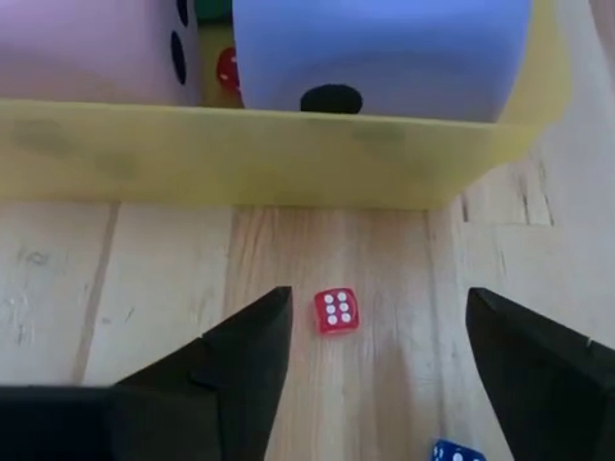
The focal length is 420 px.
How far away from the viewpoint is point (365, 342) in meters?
0.148

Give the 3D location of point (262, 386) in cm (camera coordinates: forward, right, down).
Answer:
(8.0, -0.8, 3.0)

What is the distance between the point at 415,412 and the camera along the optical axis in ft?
0.456

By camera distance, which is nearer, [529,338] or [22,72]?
[529,338]

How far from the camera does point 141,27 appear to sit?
0.109m

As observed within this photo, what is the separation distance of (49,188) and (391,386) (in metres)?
0.140

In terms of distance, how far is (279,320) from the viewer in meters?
0.090

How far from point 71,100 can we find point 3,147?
3.0cm

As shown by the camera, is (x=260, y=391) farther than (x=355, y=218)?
No

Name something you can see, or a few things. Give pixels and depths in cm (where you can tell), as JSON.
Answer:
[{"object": "tiny red die", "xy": [337, 311], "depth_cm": 13.9}, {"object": "purple die", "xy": [379, 53], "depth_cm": 9.9}, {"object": "tiny blue die", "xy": [455, 451]}]

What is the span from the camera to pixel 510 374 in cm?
7.9

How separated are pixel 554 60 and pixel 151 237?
14.6 centimetres

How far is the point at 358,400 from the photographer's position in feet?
0.462

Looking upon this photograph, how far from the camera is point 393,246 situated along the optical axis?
6.35 inches

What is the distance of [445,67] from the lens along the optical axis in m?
0.102

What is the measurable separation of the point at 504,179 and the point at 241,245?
11.3 cm

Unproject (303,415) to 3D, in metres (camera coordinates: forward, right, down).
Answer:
(0.140, -0.001, 0.062)

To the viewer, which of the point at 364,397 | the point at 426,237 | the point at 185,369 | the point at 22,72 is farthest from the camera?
the point at 426,237
